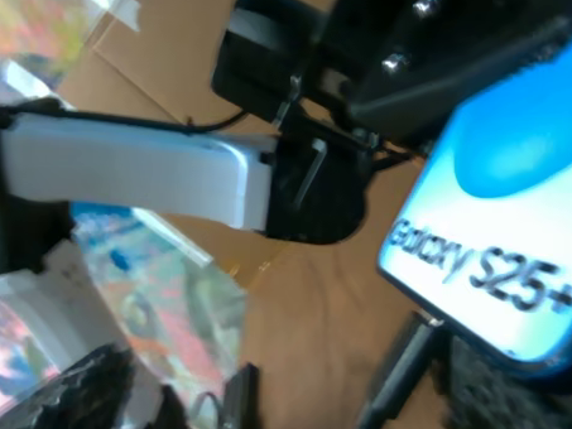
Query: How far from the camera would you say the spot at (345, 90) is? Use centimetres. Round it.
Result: Maybe 17 cm.
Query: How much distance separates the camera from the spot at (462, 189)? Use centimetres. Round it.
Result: It's about 10 cm away.
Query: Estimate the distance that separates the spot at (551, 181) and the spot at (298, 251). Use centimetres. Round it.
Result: Around 76 cm.
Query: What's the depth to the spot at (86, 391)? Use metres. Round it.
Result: About 0.08 m from the camera.
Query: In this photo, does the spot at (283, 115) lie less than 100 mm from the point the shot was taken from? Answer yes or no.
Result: no
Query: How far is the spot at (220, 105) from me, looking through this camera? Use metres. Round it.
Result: It's roughly 0.81 m from the lens.
